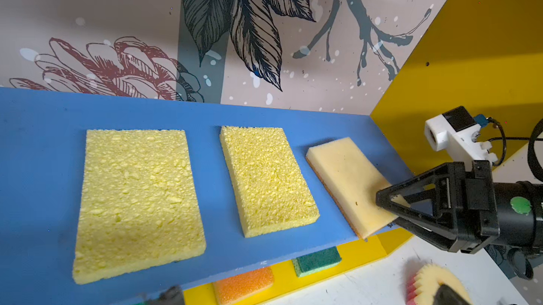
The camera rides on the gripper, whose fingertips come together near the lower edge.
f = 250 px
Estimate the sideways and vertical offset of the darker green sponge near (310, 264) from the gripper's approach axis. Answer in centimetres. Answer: Right: 0.7 centimetres, down: 20.8 centimetres
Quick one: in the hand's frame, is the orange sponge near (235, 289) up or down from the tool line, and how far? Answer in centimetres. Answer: Down: 18.3 centimetres
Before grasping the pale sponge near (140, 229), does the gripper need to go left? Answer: Yes
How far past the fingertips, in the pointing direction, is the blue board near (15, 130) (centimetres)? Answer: 13.3 centimetres
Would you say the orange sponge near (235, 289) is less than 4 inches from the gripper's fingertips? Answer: No
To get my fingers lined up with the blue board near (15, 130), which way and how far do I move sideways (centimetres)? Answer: Left: 23.6 centimetres
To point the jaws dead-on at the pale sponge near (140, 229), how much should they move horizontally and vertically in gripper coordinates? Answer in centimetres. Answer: Left: 11.8 centimetres, down: 4.1 centimetres
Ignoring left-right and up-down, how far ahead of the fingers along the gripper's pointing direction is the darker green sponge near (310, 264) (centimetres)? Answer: 19.4 centimetres
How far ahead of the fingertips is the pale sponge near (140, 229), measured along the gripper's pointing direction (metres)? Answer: 0.079 metres
